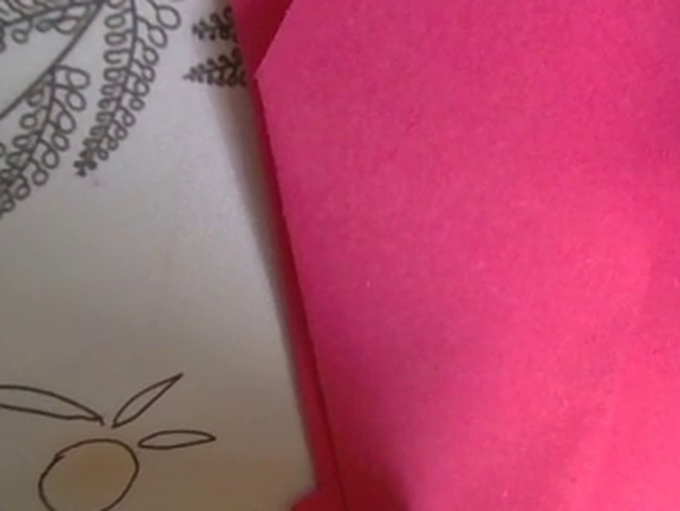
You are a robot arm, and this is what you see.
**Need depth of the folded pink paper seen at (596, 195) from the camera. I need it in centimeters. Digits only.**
9.0

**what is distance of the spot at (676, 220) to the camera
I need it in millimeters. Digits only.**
97

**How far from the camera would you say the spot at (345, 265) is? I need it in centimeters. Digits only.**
8.0

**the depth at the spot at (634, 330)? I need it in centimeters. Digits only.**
9.9

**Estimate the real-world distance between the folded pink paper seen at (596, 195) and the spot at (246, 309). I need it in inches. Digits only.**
1.6

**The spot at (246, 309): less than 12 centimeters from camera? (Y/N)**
Y

